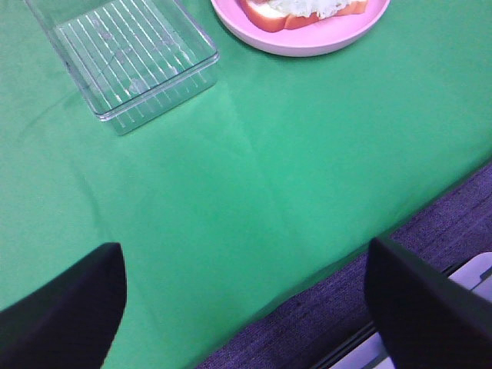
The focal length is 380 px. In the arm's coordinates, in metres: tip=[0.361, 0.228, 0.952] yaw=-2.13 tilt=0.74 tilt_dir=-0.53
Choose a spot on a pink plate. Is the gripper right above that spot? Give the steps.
Pink plate: at (332, 34)
Where the gripper would land: (244, 299)
Offset right in the image ≈ 0.098 m
Offset up in the image ≈ 0.286 m
Image right, in the arm's axes = (cos(yaw), sin(yaw)) = (cos(-2.13), sin(-2.13)) = (-0.531, -0.848)
Image up, in the arm's axes = (-sin(yaw), cos(yaw)) = (0.848, -0.531)
Move = offset right × image right + offset up × image up = 0.098 × (-0.531, -0.848) + 0.286 × (0.848, -0.531) = (0.190, -0.235) m
Goal = tip + move = (0.361, 0.228) + (0.190, -0.235) = (0.551, -0.007) m
Length of the move = √(0.190² + (-0.235)²) = 0.302 m
Lined up (within 0.02 m)? 0.302 ≥ 0.02, so no
